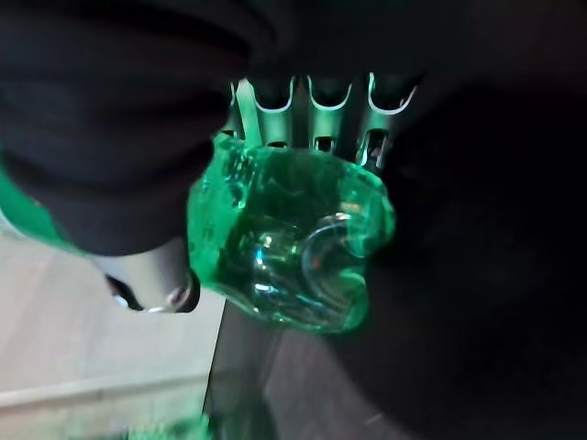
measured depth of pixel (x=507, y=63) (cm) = 8.6
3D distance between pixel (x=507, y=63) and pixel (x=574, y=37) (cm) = 1.6
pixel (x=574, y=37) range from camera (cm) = 7.4
